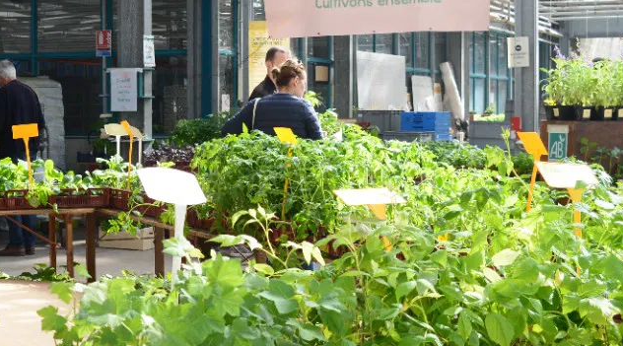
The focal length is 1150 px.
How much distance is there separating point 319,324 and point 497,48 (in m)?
23.6

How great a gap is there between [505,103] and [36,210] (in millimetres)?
20664

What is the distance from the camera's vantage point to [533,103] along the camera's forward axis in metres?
11.1

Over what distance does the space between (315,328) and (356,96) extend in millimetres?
13735

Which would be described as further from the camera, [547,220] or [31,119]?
[31,119]

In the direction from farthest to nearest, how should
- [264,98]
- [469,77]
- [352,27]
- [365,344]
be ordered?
[469,77] → [352,27] → [264,98] → [365,344]

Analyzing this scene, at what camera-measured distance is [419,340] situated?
75.0 inches

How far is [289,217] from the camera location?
3940 mm

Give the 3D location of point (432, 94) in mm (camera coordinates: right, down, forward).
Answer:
(2082, -1367, 19953)

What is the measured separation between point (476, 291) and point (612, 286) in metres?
0.25

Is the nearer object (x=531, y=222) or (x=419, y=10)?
(x=531, y=222)

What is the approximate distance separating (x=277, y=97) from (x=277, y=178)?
4.75ft

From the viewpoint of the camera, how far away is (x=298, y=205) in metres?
3.93

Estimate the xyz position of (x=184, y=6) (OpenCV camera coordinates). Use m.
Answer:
(-1.48, -1.95, 13.31)

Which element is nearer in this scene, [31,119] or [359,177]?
[359,177]

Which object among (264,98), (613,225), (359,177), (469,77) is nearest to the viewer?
(613,225)

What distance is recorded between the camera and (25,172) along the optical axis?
5.75m

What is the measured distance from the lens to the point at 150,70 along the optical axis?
11.3 m

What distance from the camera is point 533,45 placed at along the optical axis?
1072 centimetres

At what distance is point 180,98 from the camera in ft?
43.2

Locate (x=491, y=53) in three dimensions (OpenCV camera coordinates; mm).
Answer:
(3784, -2520, 24380)

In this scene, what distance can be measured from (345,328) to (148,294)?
13.8 inches

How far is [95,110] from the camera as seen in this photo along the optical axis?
45.2 feet
